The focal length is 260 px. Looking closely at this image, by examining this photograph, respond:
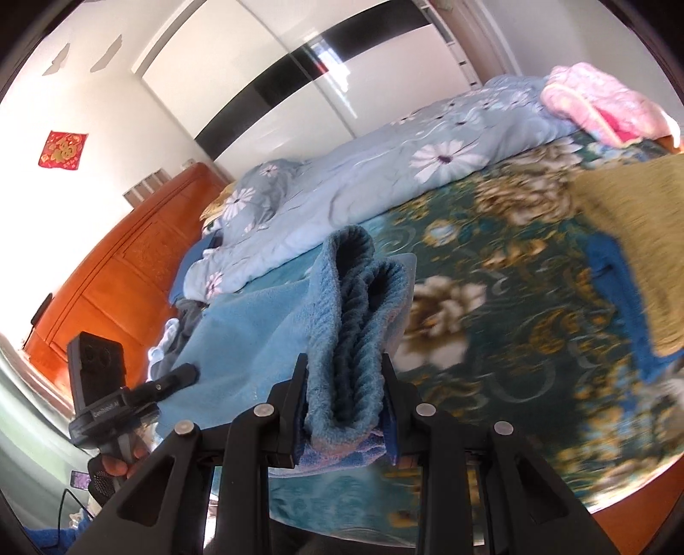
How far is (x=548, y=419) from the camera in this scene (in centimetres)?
17.4

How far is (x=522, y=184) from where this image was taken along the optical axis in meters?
0.404

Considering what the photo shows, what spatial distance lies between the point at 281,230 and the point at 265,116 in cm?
136.0

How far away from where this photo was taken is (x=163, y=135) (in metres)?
1.463

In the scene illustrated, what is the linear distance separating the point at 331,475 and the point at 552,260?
40.4cm

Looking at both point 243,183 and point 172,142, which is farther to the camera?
point 172,142

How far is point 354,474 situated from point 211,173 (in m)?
2.055

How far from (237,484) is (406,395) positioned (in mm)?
62

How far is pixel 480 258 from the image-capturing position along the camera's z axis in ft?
1.196

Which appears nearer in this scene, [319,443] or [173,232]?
[319,443]

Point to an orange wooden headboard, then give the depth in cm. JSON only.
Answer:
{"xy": [120, 278], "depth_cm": 91.0}

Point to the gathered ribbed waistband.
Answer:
(358, 307)

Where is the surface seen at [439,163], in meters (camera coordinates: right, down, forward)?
(0.237, -0.315, 0.547)

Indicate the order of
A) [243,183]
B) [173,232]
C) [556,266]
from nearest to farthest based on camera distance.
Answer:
[556,266] < [173,232] < [243,183]

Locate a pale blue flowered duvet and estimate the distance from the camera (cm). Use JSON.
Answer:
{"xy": [384, 170], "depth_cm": 68.5}

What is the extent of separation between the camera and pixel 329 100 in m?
1.477

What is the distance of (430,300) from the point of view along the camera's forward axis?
376 millimetres

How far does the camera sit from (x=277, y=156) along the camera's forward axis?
5.897ft

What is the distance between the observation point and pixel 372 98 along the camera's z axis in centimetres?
144.2

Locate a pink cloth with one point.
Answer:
(598, 103)

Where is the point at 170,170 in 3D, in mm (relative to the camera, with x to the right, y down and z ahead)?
(-1271, -926, 1497)
